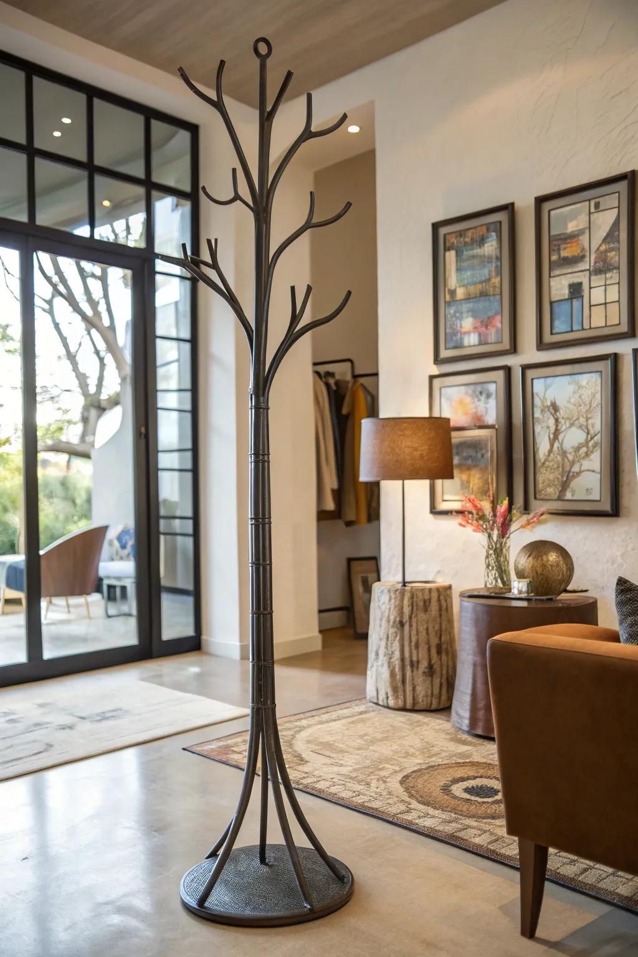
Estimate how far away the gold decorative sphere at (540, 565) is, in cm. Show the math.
Endpoints: (513, 568), (574, 568)
True size ≈ 24.7 cm
Size in the image = 574 - 513 = 61 px
Focal length ≈ 860 px
Depth = focal length · true size / size in the image = 860 · 24.7 / 61 = 348.2 cm
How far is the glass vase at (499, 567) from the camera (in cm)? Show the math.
Endpoints: (497, 538), (497, 588)
True size ≈ 22.0 cm
Size in the image = 588 - 538 = 50 px
Depth = focal length · true size / size in the image = 860 · 22.0 / 50 = 378.4 cm
